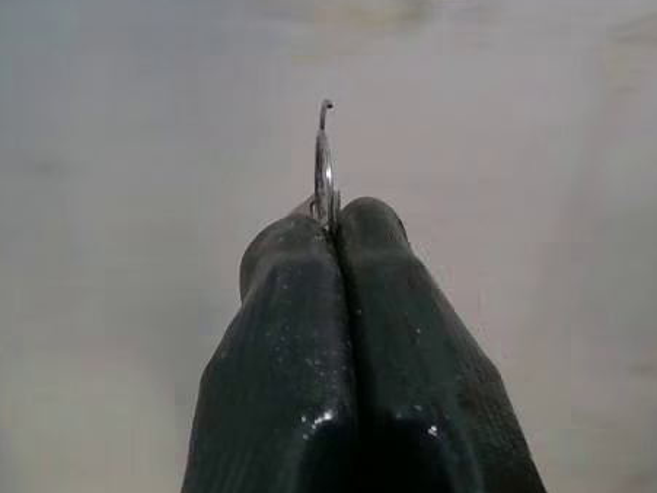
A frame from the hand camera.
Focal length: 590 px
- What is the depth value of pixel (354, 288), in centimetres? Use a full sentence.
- The depth of pixel (354, 288) is 7.3 centimetres.
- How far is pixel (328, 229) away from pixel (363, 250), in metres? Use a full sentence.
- The distance from pixel (328, 229) to pixel (363, 250) is 0.016 metres.
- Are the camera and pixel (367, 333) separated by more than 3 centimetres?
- yes
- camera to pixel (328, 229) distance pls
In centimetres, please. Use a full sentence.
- The range from the camera to pixel (328, 229) is 9.4 centimetres.
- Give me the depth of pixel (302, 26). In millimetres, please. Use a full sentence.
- The distance from the camera to pixel (302, 26) is 418 millimetres.
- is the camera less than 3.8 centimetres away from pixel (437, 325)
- no
